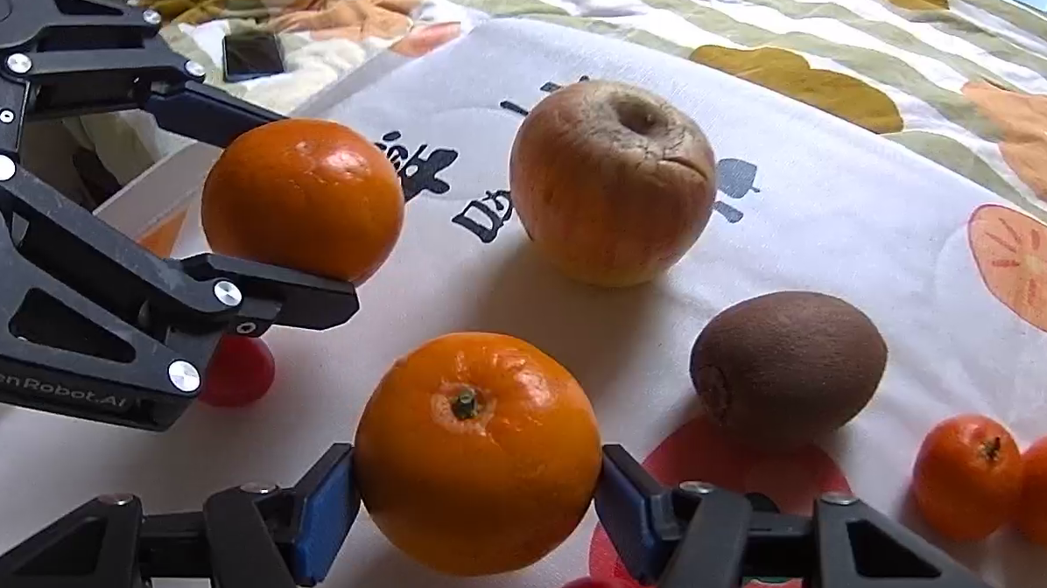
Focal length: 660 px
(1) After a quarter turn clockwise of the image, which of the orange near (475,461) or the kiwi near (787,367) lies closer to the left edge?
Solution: the orange
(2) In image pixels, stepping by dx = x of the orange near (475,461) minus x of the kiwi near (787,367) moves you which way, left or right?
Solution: left
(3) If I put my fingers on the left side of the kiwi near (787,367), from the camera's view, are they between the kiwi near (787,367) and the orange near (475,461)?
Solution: yes
